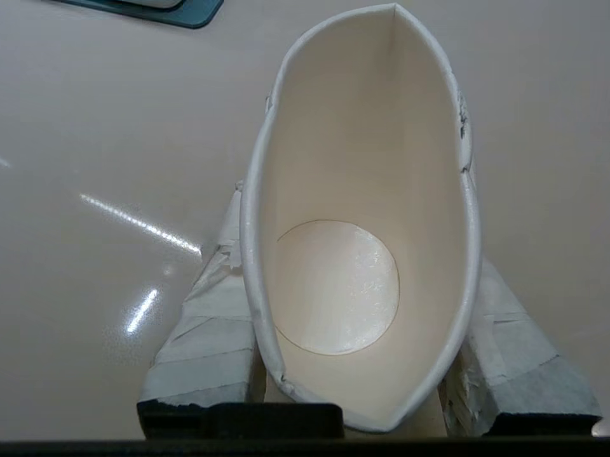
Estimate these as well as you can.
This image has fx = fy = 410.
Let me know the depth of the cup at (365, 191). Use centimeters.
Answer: Roughly 16.3 centimeters from the viewpoint.
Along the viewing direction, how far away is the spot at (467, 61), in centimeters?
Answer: The depth is 23.2 centimeters.
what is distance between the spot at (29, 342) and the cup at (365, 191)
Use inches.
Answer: approx 6.4 inches
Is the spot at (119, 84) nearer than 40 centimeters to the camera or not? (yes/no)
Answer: Yes.
